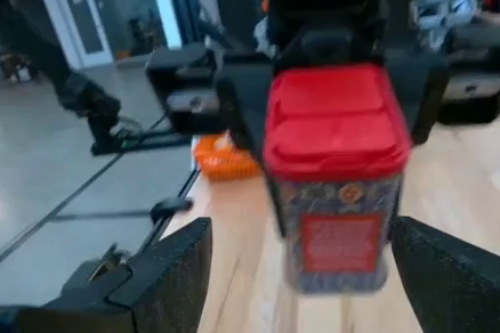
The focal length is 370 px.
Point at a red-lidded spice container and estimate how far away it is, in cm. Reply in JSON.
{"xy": [338, 138], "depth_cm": 12.6}
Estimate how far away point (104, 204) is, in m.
2.389
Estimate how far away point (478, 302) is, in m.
0.069
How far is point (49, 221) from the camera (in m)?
2.301
